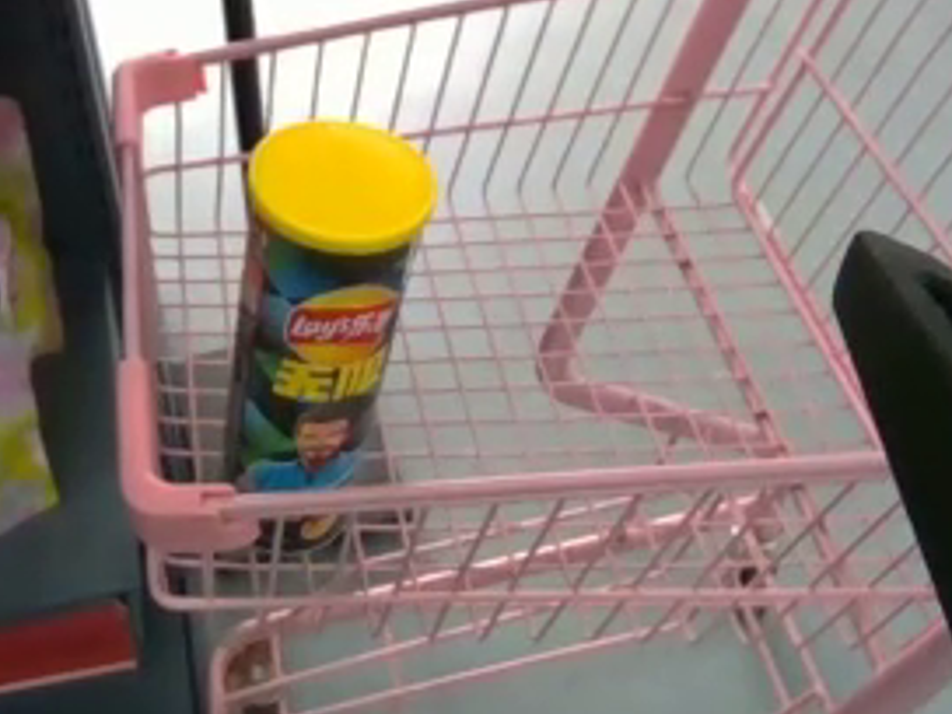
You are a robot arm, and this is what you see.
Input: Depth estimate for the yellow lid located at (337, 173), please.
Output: It's roughly 411 millimeters from the lens.
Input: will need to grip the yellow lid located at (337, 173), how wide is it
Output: I'd say 66 millimeters.
